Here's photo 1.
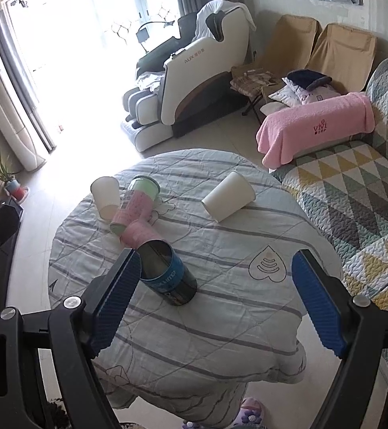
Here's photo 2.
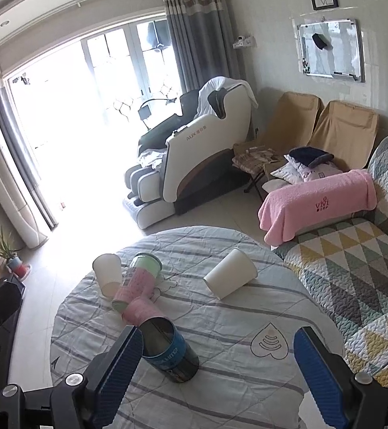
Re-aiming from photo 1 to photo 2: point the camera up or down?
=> Up
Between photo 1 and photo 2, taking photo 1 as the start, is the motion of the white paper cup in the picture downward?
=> Yes
